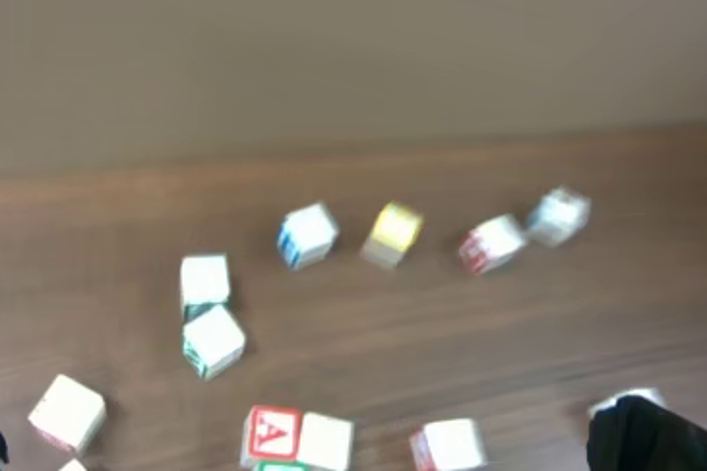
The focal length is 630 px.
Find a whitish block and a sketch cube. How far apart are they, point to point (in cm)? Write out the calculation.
Whitish block: pixel (324, 454), depth: about 37.3 cm
Sketch cube: pixel (310, 227), depth: about 45.9 cm
Gap across the image: about 13.2 cm
Depth gap = 45.9 - 37.3 = 8.6 cm
Distance = sqrt(gap across the image^2 + depth gap^2) = sqrt(13.2^2 + 8.6^2) = 15.8 cm
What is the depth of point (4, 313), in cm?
40.9
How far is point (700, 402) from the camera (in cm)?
48.3
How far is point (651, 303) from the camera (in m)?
0.526
